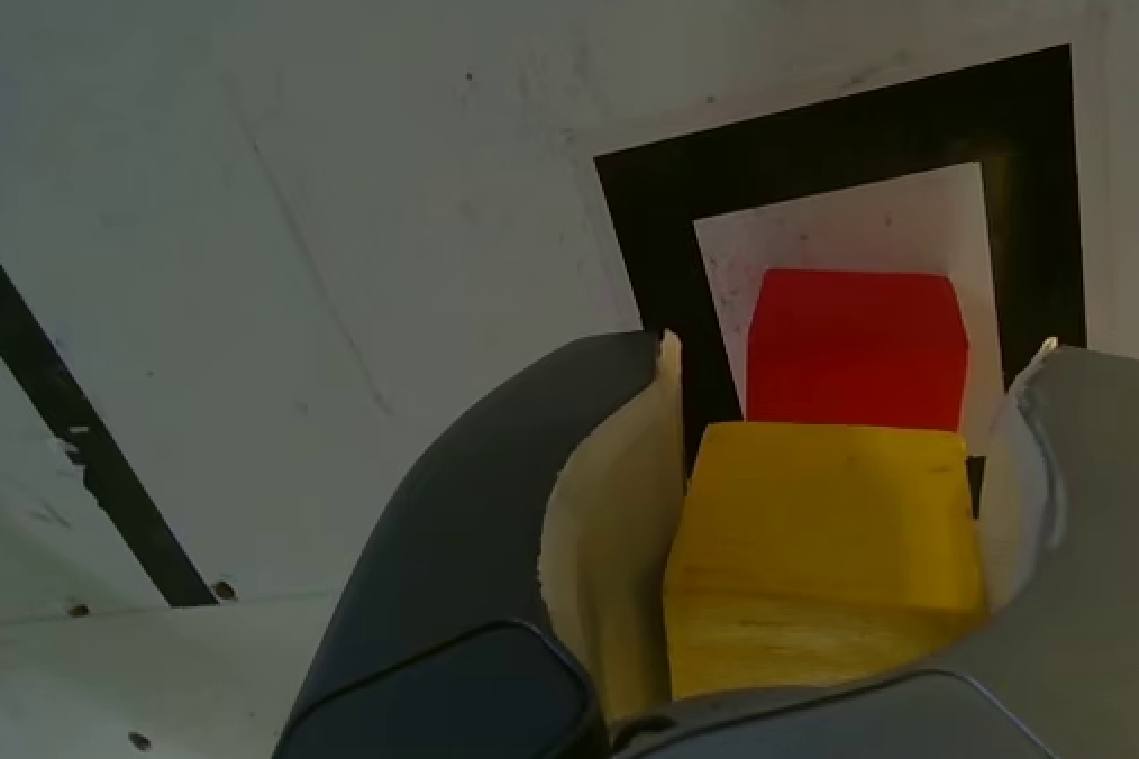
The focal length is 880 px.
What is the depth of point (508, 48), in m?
0.184
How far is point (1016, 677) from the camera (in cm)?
6.8
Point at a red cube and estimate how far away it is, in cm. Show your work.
Pixel: (854, 346)
Edges: (748, 341), (968, 354)
Size in pixels = √((968 - 748)² + (354 - 341)²) = 220 px
Real size ≈ 4.0 cm
Distance = focal length × real size / size in pixels = 880 × 4.0 / 220 = 16.0 cm
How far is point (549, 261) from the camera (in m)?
0.206
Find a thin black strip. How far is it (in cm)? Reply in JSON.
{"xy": [68, 423], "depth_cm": 26.1}
